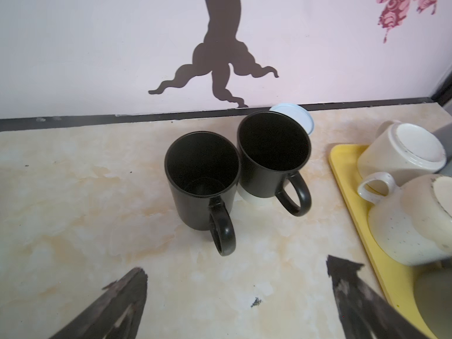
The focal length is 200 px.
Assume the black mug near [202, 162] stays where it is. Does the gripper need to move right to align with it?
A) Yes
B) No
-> B
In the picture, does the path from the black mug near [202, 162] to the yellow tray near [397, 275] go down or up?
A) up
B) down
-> B
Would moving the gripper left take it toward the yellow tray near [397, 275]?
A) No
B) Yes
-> A
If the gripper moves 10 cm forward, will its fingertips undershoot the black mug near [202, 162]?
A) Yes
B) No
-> A
